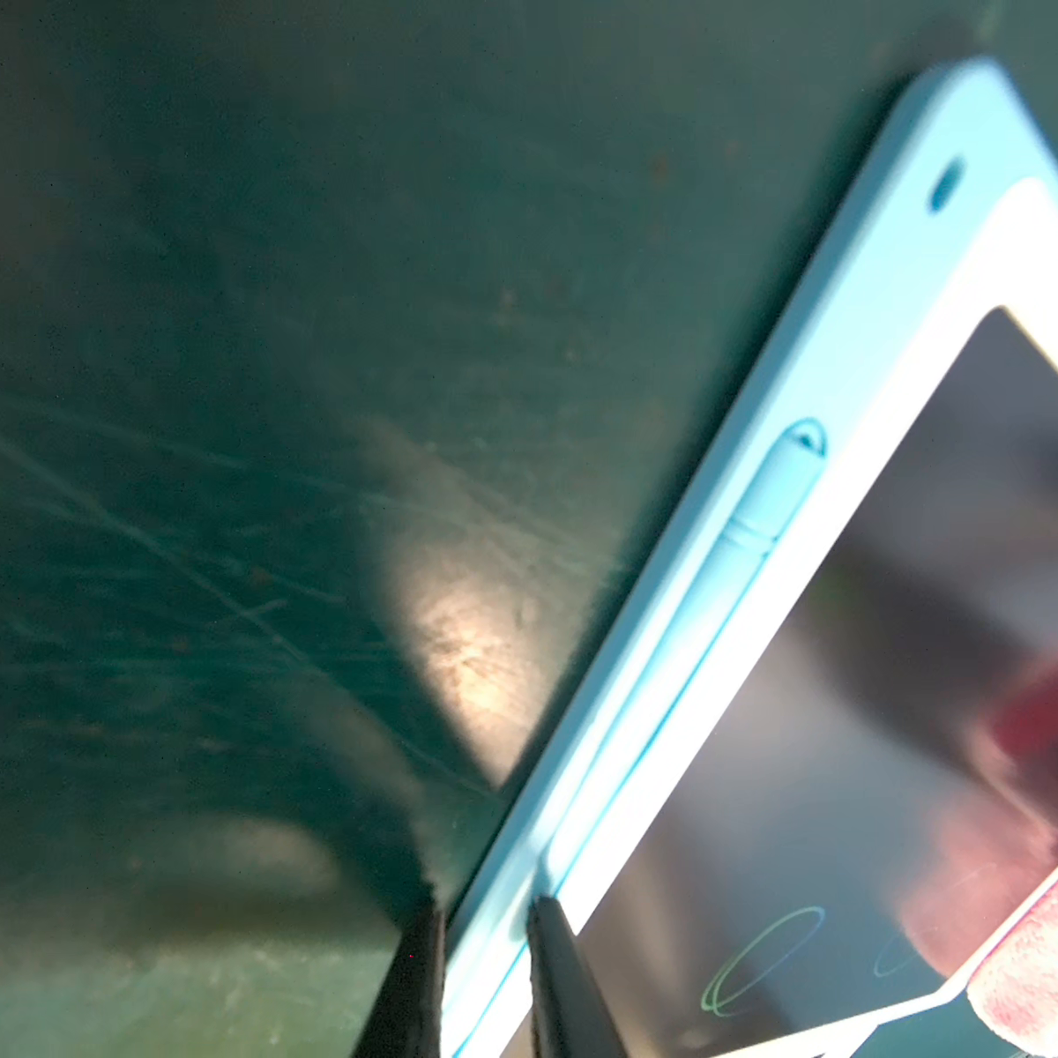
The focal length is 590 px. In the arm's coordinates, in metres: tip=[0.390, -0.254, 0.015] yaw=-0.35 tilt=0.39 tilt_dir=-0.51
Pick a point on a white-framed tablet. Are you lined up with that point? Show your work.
White-framed tablet: pixel (965, 346)
Spot straight below the gripper: (492, 867)
Offset right in the picture ≈ 0.062 m
Offset up in the picture ≈ 0.074 m
Picture right, in the arm's axes = (cos(yaw), sin(yaw)) = (cos(-0.35), sin(-0.35)) = (0.939, -0.343)
Picture up, in the arm's axes = (-sin(yaw), cos(yaw)) = (0.343, 0.939)
Move = offset right × picture right + offset up × picture up = 0.062 × (0.939, -0.343) + 0.074 × (0.343, 0.939) = (0.084, 0.048) m
New position = tip + move = (0.390, -0.254) + (0.084, 0.048) = (0.474, -0.206) m
Distance to move = √(0.084² + 0.048²) = 0.097 m
Lined up (within 0.02 m)? 0.097 ≥ 0.02, so no
